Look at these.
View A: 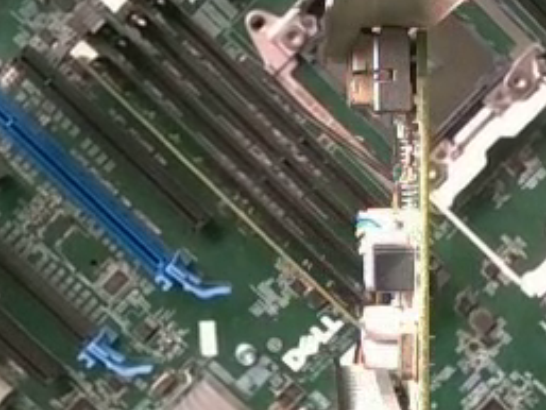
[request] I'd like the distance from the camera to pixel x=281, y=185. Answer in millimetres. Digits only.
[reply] 310
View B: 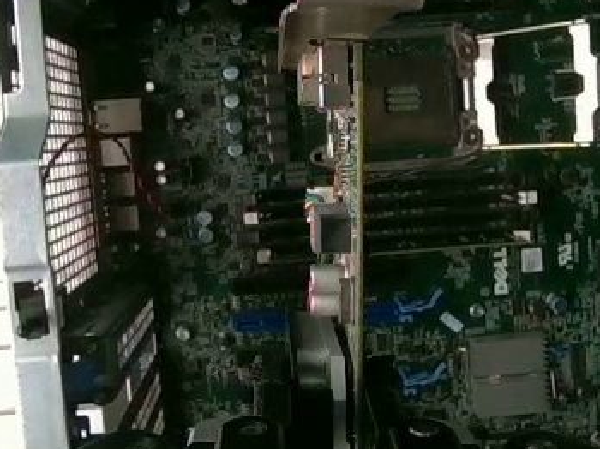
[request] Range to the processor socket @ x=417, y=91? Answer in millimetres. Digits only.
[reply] 366
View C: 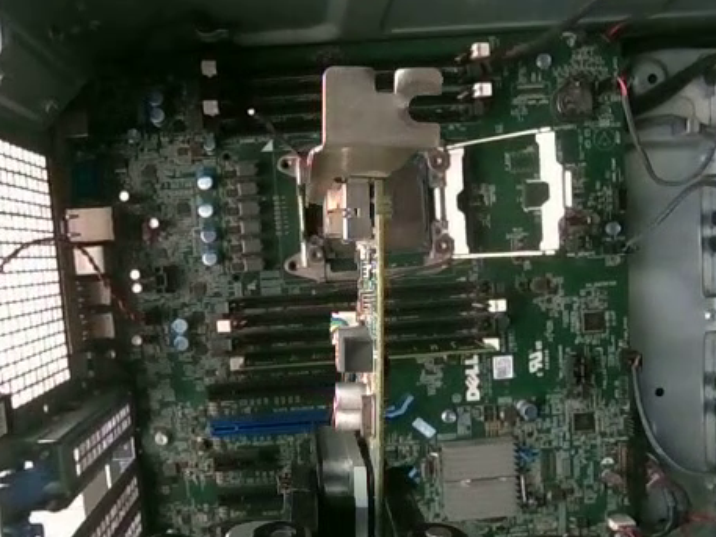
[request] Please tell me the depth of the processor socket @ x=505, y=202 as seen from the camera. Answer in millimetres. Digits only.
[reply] 355
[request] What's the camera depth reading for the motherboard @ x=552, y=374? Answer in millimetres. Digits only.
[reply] 360
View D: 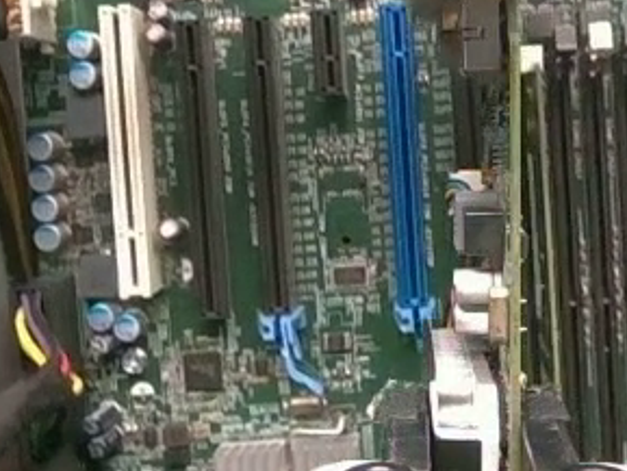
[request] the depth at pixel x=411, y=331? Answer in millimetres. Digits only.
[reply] 255
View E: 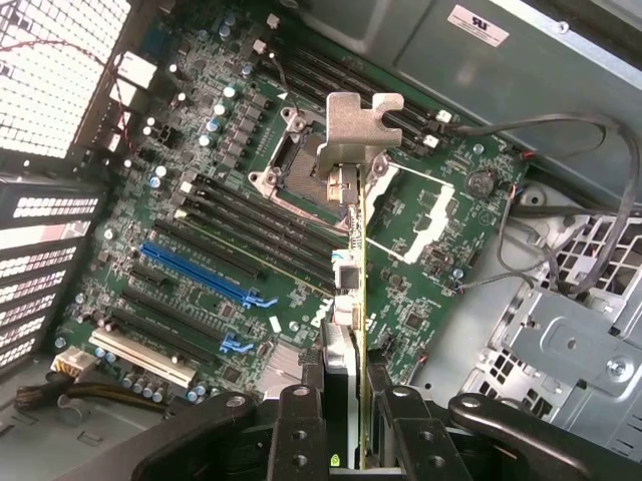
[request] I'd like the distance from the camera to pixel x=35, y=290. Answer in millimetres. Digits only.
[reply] 275
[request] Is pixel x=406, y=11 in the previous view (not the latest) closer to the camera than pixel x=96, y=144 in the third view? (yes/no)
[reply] yes
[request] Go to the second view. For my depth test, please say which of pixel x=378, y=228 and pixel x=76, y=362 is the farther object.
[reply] pixel x=378, y=228
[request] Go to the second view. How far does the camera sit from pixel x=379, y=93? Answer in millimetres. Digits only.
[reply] 365
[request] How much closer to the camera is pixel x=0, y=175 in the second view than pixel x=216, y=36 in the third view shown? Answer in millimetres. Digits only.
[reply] 104
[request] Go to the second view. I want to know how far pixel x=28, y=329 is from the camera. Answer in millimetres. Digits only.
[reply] 222
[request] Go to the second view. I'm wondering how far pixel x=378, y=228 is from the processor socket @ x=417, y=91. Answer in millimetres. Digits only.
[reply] 78
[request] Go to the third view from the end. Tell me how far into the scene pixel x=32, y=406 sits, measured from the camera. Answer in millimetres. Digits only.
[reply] 256
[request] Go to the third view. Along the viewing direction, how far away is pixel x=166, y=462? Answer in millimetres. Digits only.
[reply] 343
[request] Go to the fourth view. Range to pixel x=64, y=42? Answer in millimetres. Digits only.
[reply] 268
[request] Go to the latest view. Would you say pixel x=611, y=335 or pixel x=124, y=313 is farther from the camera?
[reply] pixel x=124, y=313
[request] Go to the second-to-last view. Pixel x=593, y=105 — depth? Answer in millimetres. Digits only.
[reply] 250
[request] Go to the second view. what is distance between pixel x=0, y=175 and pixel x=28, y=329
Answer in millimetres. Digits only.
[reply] 52
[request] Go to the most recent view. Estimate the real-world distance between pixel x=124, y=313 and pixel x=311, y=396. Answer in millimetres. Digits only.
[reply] 264
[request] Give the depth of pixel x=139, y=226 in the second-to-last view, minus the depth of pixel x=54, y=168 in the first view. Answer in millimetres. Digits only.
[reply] -51
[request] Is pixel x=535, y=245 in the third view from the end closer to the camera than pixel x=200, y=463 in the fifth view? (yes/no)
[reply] no
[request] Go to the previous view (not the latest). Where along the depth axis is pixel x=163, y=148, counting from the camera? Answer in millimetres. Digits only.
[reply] 269
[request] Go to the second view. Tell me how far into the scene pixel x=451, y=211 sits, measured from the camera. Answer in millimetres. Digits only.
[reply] 373
